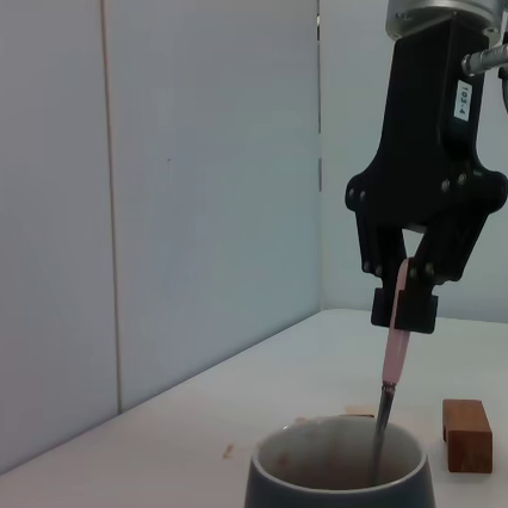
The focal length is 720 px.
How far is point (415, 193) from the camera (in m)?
0.338
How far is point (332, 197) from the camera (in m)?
0.968
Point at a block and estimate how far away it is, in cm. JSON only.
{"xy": [468, 435], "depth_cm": 49.2}
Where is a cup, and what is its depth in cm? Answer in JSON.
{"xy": [340, 475], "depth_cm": 36.0}
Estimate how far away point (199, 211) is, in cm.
71.5
